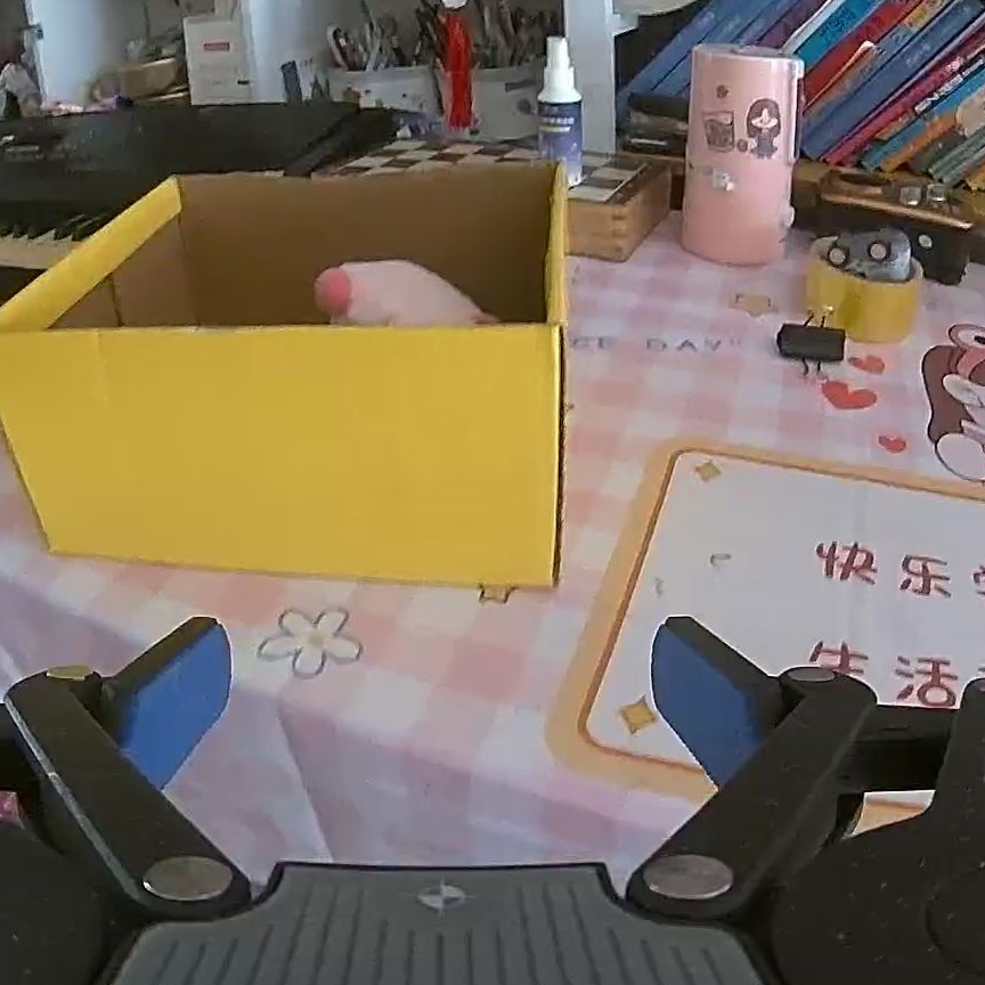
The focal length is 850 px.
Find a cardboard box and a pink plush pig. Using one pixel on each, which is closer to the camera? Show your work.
Cardboard box: pixel (179, 404), depth ≈ 31.3 cm
Pink plush pig: pixel (407, 295), depth ≈ 40.8 cm
Compare the depths: 31.3 < 40.8
Closer to the camera: cardboard box
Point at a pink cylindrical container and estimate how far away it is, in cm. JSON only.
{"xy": [742, 89], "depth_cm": 54.4}
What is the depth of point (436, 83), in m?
0.941
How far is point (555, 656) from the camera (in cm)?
31.0
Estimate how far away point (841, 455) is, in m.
0.402
